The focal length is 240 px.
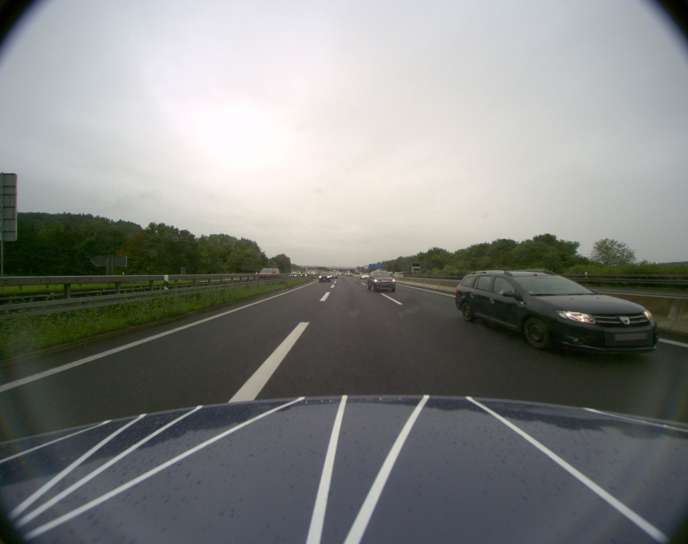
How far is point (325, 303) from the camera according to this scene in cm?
1325

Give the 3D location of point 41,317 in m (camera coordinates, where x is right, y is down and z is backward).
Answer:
(-6.89, 0.97, -5.47)

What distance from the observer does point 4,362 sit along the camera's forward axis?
176 inches

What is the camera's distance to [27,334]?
4.83 m

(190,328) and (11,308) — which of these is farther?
(190,328)

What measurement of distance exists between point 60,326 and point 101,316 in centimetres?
125

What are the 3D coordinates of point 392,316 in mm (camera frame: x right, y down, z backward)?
(1760, 1565, -9041)

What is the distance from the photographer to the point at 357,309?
10.8 metres

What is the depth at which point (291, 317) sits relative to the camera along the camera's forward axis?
9.41 m

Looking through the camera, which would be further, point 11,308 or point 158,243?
point 158,243

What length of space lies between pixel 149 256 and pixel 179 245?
16.9 feet

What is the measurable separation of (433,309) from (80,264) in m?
112

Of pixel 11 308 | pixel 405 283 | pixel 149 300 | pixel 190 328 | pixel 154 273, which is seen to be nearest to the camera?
pixel 11 308

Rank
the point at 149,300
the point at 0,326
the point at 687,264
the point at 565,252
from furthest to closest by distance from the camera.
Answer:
the point at 565,252, the point at 687,264, the point at 149,300, the point at 0,326

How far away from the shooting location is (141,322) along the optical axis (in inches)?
295

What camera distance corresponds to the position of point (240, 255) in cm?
7210

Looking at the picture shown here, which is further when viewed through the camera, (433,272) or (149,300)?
(433,272)

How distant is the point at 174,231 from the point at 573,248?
292ft

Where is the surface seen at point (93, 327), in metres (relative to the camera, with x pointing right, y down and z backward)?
(-6.69, 1.41, -6.43)

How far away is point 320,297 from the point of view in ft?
52.7

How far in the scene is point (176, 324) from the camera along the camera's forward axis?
8.77m

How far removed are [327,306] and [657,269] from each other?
2540 cm

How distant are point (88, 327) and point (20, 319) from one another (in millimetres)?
1239
